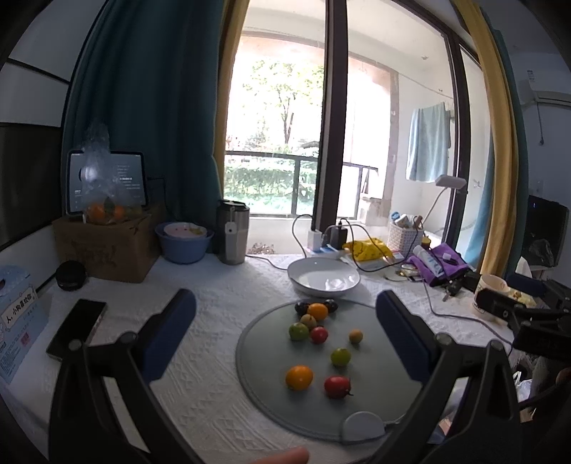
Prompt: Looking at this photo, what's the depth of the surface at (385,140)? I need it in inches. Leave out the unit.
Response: 83.5

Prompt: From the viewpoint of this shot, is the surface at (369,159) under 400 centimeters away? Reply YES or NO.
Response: YES

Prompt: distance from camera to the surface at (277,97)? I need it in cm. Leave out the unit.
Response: 168.7

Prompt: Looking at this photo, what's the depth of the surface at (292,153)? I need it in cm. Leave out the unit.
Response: 206.4

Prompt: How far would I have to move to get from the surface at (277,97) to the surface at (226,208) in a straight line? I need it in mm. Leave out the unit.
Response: 1612

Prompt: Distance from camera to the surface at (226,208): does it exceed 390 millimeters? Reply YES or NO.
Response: YES

